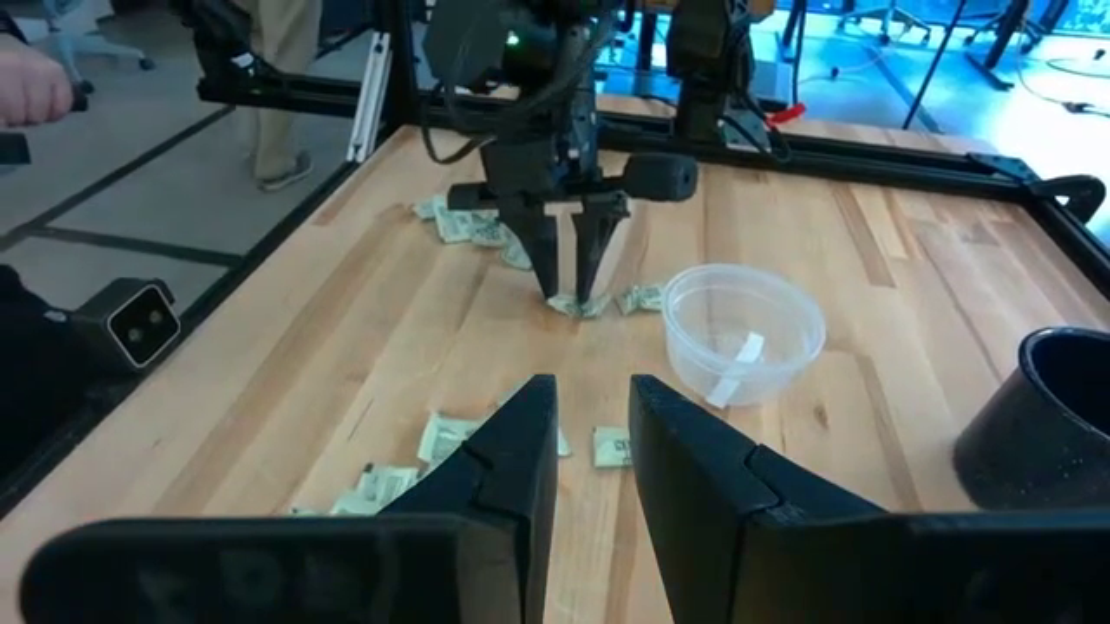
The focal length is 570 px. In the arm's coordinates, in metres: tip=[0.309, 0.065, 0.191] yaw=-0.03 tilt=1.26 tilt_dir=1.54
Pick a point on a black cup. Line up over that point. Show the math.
Black cup: pixel (1031, 458)
Going straight down, the gripper lands: below the image
Offset right in the image: about 0.241 m
Offset up in the image: about 0.107 m
Image right, in the arm's axes = (cos(yaw), sin(yaw)) = (cos(-0.03), sin(-0.03)) = (1.000, -0.030)
Image up, in the arm's axes = (-sin(yaw), cos(yaw)) = (0.030, 1.000)
Move = offset right * image right + offset up * image up = 0.241 * (1.000, -0.030) + 0.107 * (0.030, 1.000) = (0.244, 0.100) m
Goal = tip + move = (0.309, 0.065) + (0.244, 0.100) = (0.553, 0.165) m
Distance to move = sqrt(0.244^2 + 0.100^2) = 0.264 m
Lined up before moving (within 0.02 m)? 0.264 >= 0.02, so no
